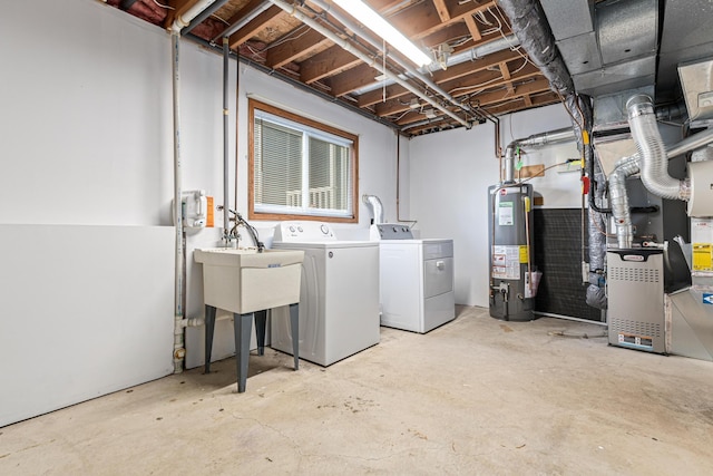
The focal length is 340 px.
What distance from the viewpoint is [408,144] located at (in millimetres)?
5113

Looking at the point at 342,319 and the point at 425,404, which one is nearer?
the point at 425,404

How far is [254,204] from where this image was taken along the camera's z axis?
3000mm

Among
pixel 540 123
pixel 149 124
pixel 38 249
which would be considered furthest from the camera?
pixel 540 123

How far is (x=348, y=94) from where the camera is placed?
3832 millimetres

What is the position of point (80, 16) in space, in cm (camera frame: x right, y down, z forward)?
(-169, -135, 206)

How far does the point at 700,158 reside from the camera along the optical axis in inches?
104

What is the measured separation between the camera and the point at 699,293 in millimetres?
2570

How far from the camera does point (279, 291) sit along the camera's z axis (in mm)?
2275

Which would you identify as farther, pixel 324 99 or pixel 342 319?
pixel 324 99

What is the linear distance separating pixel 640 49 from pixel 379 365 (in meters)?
2.80

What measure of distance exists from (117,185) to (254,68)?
4.99 ft

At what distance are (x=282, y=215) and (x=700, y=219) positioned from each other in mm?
3411

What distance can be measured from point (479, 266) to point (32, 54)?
451 cm

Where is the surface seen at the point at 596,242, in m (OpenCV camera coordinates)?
(2.24, 0.04, 3.15)

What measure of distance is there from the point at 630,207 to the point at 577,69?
49.8 inches

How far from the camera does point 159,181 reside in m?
2.40

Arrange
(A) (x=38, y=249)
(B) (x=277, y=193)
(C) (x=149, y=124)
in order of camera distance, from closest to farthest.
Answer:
(A) (x=38, y=249)
(C) (x=149, y=124)
(B) (x=277, y=193)

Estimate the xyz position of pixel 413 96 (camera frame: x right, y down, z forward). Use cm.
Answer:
(66, -163, 389)

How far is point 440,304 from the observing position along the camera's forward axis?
3557mm

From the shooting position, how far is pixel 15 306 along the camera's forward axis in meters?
1.77

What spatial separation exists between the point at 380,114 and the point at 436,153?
3.58 ft
